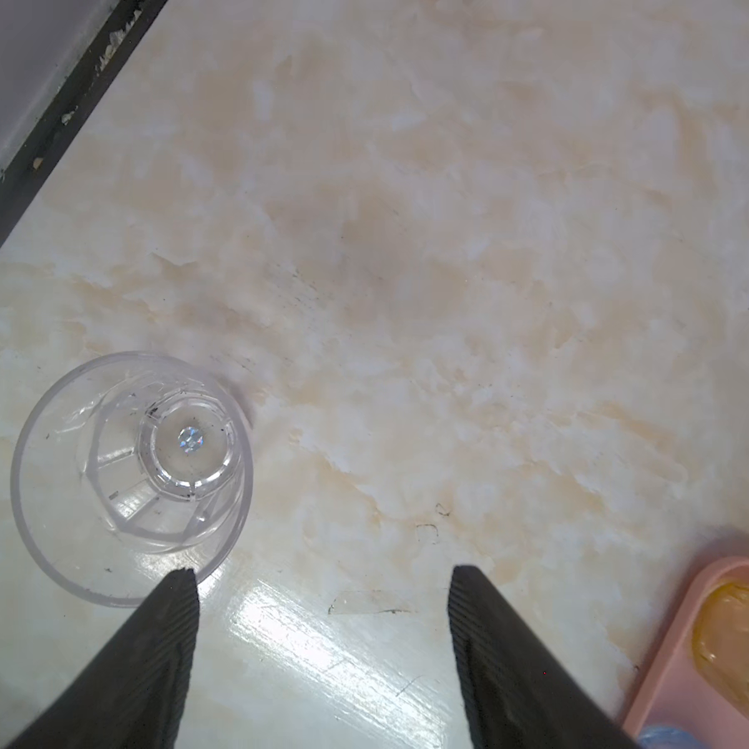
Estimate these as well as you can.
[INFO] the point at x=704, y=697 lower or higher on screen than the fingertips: Lower.
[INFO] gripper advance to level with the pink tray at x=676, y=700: 6.8 cm.
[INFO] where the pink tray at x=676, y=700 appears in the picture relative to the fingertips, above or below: Below.
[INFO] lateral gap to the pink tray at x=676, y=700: Right: 20.7 cm.
